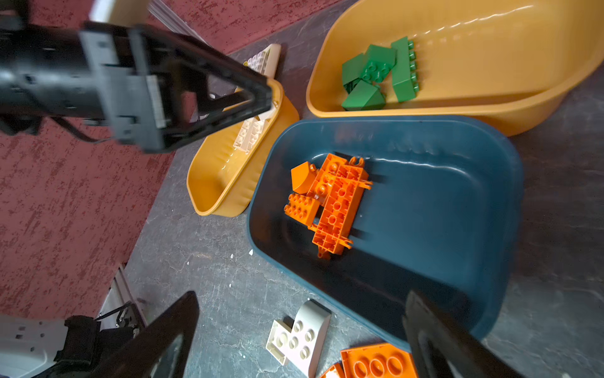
[INFO] up/down move to align with the green brick at x=405, y=85 (tool frame): up by 7.5 cm
[INFO] left-right and up-down from the gripper's centerline to the yellow tray at x=504, y=55: right by 20.6 cm; up by 10.2 cm
[INFO] sideways alignment to the green brick at x=405, y=85: right by 12.1 cm
[INFO] the green brick at x=405, y=85 along-axis distance ahead of gripper: 20.1 cm
